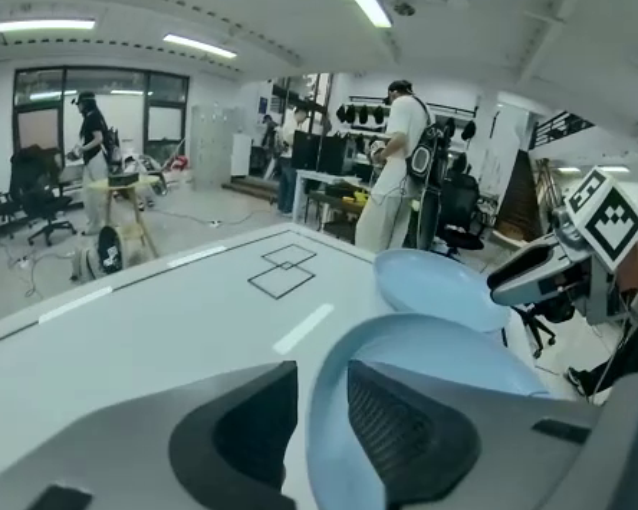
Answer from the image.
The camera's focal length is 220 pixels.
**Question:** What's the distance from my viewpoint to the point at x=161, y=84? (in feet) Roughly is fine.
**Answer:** 10

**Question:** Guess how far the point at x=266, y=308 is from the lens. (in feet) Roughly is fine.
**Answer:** 1

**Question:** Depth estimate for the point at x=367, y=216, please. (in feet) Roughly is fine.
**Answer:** 5

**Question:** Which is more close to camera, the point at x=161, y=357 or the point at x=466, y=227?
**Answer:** point at x=161, y=357

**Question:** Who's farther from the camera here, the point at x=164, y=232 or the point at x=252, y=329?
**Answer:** point at x=164, y=232

